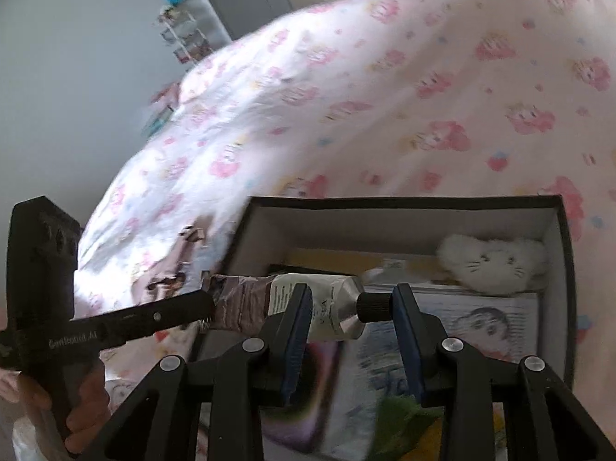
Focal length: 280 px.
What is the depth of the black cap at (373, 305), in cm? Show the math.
True size ≈ 1.4 cm
Edges: (373, 292), (374, 322)
Apparent size = sqrt((374 - 373)^2 + (322 - 292)^2) = 30 px
Distance = focal length * true size / apparent size = 280 * 1.4 / 30 = 13.1 cm
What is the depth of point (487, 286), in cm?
21.0
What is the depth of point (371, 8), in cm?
60.0
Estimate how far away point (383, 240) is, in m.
0.280
